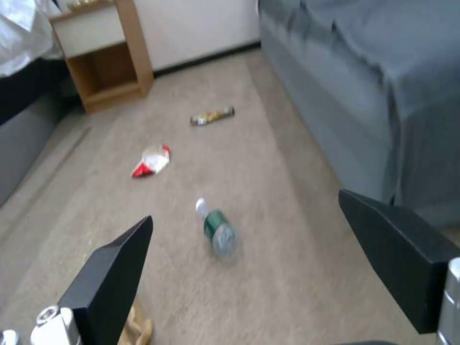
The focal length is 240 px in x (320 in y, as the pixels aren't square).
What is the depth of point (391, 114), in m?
0.331
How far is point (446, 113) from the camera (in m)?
0.321
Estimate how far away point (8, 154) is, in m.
1.011
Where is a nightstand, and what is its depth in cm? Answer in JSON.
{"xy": [99, 36], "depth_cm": 133.4}
